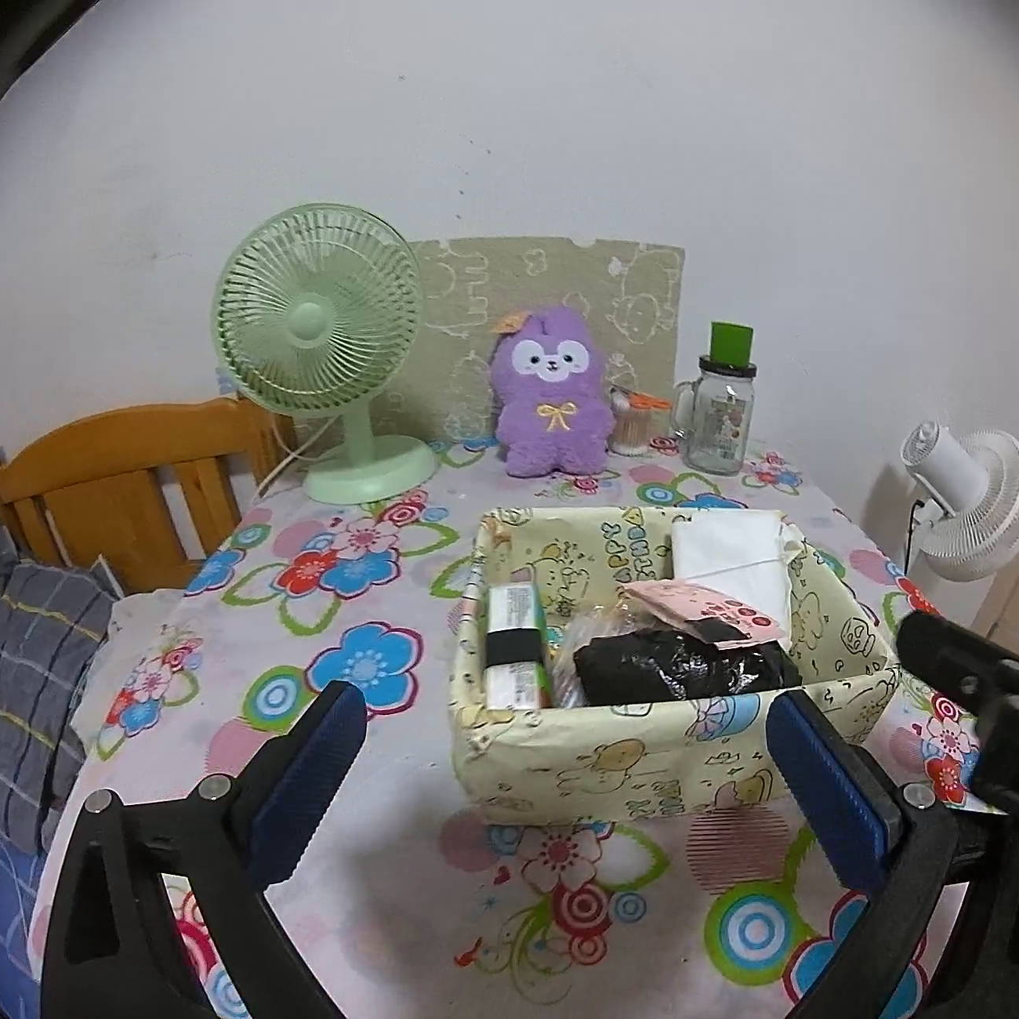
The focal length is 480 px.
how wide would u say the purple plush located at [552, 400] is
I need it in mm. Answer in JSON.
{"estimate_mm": 137}
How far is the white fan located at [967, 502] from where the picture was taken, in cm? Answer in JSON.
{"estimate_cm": 60.3}
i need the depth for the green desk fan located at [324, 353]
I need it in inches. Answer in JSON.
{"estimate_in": 15.2}
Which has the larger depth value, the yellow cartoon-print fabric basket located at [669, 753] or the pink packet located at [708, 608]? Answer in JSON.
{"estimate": "pink packet"}
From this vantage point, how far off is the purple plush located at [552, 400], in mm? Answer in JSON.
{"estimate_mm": 544}
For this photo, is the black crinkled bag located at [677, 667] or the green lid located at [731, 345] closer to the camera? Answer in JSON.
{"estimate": "black crinkled bag"}
